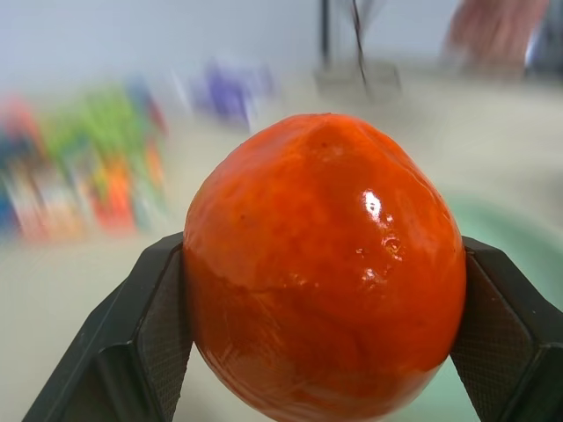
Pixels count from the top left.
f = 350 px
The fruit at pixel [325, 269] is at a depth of 60 mm.
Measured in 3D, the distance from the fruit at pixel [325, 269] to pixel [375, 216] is 13 mm.
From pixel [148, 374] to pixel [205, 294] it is 17 mm.
